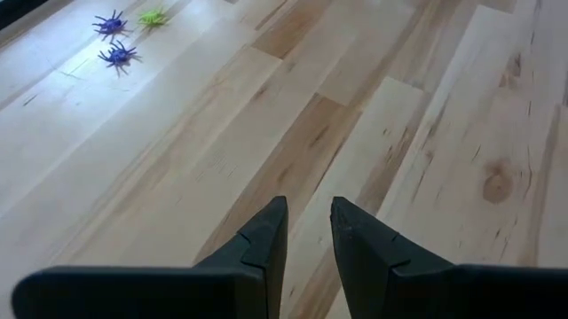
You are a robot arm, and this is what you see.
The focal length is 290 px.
Input: Which way in the onboard image, up or down, gets the tool pointing at the purple spider seen at (111, 27)?
Output: up
Input: Please estimate the fingertips' distance from the yellow-green spider seen at (153, 19). No need to be exact.
Output: about 29 centimeters
Input: Quick one: in the hand's frame, is the small black spiky spider trinket seen at (119, 57) up or down from the tool line, and how far? No need to be exact.
Output: up by 6 centimeters
